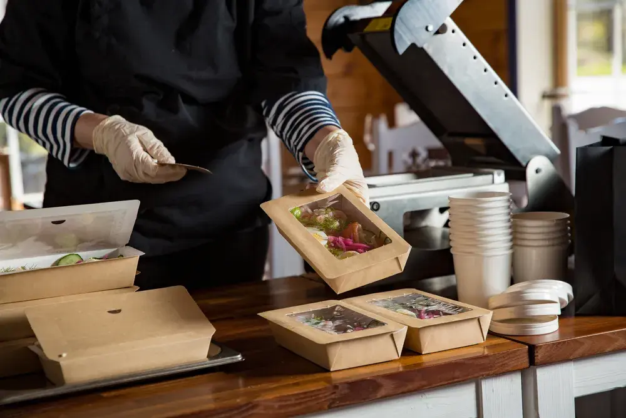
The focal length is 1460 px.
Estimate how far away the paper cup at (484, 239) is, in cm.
229.7
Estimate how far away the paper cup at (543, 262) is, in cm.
237.7
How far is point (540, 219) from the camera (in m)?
2.41
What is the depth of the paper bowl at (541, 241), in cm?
237.0
